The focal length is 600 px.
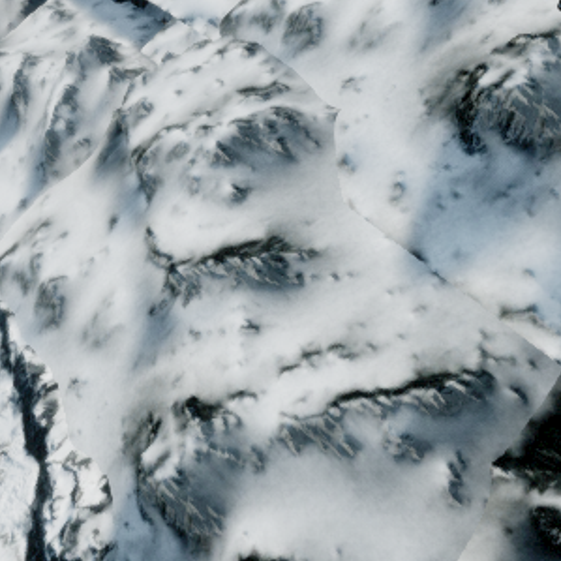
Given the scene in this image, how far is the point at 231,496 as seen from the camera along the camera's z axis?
229 inches

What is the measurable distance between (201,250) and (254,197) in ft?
2.96

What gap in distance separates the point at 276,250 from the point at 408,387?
6.64ft

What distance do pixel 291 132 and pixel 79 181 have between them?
359 centimetres

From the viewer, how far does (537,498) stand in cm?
502

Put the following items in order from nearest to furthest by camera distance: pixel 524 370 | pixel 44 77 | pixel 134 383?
pixel 524 370 < pixel 134 383 < pixel 44 77

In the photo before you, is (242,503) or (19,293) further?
(19,293)

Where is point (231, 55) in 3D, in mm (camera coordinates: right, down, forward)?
(-707, -3242, 8214)

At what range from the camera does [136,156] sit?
315 inches

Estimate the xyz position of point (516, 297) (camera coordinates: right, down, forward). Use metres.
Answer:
(2.21, 0.12, 5.78)

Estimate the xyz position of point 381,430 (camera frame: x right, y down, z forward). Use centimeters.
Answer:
(88, 128, 554)

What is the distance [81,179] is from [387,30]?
494cm

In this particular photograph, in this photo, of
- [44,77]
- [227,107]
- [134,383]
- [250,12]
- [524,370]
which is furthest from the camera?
[44,77]

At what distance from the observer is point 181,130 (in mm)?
7584

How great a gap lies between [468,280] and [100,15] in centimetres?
863

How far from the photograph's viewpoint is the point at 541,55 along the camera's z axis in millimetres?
5759

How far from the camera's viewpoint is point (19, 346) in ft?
26.7

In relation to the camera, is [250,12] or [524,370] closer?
[524,370]

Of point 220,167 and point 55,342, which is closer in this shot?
point 220,167

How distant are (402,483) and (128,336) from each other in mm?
3528

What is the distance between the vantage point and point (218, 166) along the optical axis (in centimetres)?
729

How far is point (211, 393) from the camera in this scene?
6.21 meters

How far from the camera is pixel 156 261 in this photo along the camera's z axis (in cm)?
726
